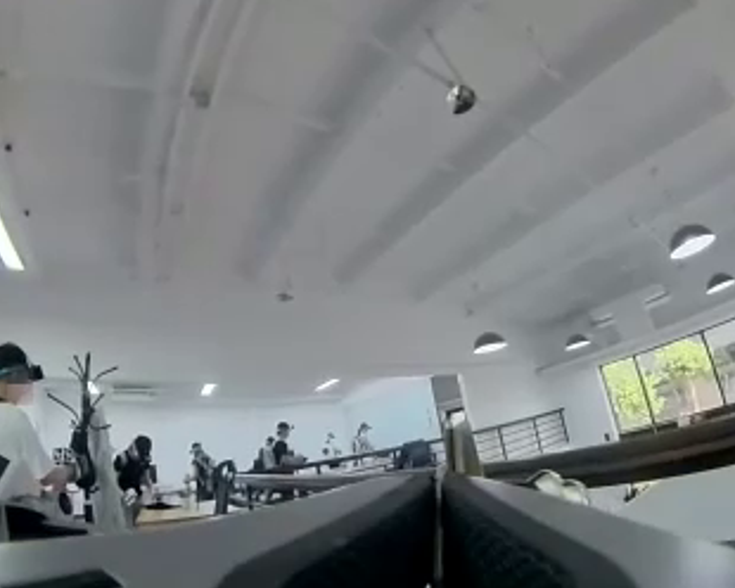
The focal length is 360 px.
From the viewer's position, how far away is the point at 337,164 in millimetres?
3359

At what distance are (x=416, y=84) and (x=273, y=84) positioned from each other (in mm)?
1161

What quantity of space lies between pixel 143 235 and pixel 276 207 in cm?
151.9

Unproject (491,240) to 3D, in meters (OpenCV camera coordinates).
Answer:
(1.810, -0.802, 5.000)

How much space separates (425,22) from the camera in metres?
2.18

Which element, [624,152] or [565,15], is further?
[624,152]

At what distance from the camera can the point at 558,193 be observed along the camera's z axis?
4144 mm

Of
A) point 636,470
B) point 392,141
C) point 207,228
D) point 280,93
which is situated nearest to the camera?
point 636,470

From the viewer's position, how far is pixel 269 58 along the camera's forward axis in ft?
8.03

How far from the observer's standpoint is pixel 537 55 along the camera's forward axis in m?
2.49

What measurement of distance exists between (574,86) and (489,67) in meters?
0.84

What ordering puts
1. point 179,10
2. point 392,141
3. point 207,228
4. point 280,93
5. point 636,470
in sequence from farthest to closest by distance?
point 207,228, point 392,141, point 280,93, point 179,10, point 636,470

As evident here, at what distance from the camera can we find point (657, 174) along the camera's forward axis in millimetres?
3540

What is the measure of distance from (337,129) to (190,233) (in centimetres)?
226.4

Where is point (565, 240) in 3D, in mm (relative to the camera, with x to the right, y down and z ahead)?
(3013, -850, 4906)

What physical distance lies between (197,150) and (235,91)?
22.54 inches

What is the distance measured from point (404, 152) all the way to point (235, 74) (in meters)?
1.75

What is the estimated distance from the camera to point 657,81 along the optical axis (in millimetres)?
2482

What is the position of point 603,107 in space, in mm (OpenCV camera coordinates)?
(2306, -1945, 2878)

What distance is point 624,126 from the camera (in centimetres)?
305.7

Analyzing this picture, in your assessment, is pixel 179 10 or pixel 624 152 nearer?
pixel 179 10

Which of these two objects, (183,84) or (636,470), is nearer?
(636,470)

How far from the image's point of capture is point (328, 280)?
582.9cm
